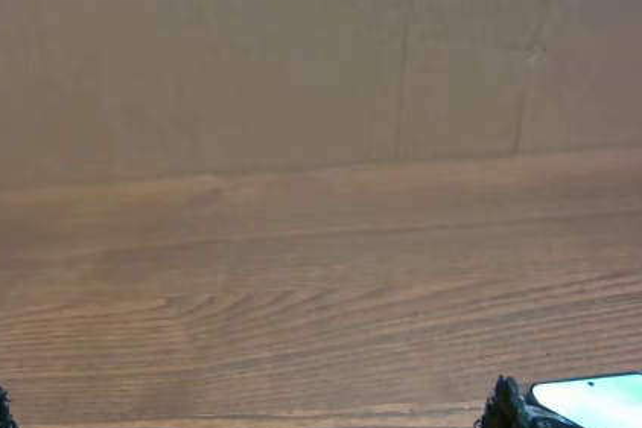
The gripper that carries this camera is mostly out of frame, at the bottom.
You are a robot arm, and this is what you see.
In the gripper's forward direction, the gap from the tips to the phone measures 5.2 inches.
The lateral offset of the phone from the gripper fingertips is 8.0 inches right.
